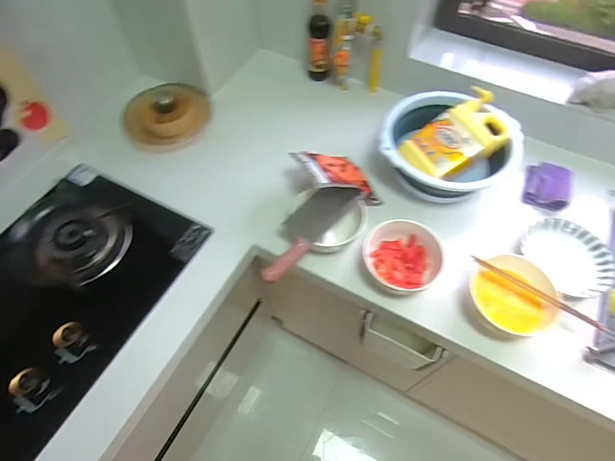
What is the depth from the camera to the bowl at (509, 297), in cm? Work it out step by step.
Edge pixels: (470, 296), (559, 296)
Physical size across the view ≈ 16.4 cm
Size in pixels = 559 - 470 = 89 px
Focal length ≈ 380 px
Distance from the camera = focal length × physical size / size in pixels = 380 × 16.4 / 89 = 70.0 cm
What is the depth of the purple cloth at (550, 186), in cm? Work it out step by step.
Edge pixels: (523, 186), (571, 186)
Physical size across the view ≈ 11.2 cm
Size in pixels = 571 - 523 = 48 px
Distance from the camera = focal length × physical size / size in pixels = 380 × 11.2 / 48 = 88.7 cm
